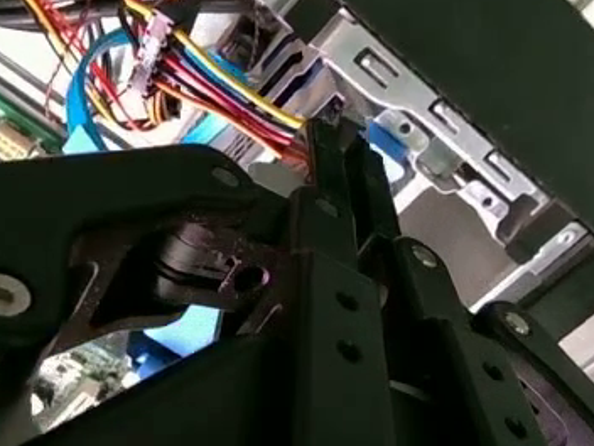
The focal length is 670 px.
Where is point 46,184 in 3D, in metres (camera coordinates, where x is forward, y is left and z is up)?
(0.088, 0.033, 0.005)

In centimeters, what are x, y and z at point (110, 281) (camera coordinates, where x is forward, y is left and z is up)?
(10.0, 2.8, -0.9)

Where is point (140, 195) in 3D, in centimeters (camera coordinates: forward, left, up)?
(9.7, 2.3, 0.4)

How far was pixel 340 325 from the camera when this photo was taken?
8.8 cm

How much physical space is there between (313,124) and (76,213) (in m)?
0.081

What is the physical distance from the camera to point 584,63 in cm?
16.5

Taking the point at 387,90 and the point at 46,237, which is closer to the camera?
the point at 46,237

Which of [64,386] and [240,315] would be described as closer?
[240,315]

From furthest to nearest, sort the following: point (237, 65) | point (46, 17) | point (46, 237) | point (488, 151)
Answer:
1. point (237, 65)
2. point (46, 17)
3. point (488, 151)
4. point (46, 237)

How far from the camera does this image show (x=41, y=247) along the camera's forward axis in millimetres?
78

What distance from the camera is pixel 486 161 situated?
0.182 m

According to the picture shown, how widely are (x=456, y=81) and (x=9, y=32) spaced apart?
234 millimetres

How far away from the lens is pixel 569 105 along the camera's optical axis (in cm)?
17.1

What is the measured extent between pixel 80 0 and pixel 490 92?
0.544 ft

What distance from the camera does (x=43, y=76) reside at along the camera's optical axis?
1.054ft

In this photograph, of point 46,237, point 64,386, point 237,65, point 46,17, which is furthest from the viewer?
point 64,386

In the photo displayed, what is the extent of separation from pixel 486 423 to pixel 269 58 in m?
0.214

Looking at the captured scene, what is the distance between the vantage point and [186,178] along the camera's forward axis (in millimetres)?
107

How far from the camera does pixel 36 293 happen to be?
0.072 metres

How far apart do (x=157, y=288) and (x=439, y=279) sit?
0.167 ft

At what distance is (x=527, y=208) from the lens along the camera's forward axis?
195 mm

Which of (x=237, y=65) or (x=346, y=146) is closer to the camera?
(x=346, y=146)
